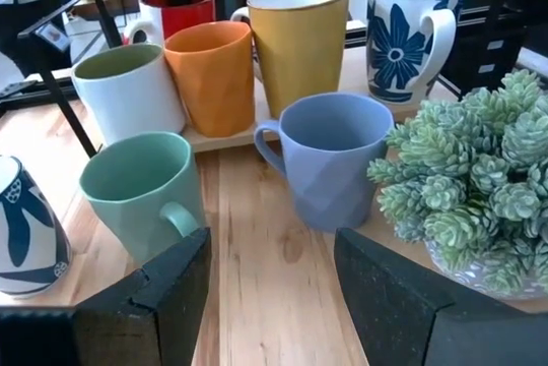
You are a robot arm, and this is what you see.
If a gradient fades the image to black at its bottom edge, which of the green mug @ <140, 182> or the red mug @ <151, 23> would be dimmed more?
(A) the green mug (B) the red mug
A
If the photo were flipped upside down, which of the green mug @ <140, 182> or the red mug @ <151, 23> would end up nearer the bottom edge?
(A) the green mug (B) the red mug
B
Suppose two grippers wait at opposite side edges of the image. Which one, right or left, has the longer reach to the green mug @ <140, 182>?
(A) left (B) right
B
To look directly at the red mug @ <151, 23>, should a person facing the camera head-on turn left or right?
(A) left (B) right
B
